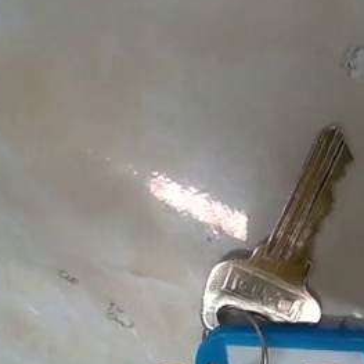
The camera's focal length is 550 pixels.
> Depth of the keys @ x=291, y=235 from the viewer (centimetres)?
roughly 11 cm
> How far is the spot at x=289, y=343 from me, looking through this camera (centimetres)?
roughly 11 cm
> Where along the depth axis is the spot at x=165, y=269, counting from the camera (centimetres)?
roughly 12 cm
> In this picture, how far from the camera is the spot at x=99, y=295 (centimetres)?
roughly 13 cm
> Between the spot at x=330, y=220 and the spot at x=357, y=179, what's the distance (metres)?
roughly 0.01 m
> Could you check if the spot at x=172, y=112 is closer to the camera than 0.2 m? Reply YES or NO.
YES
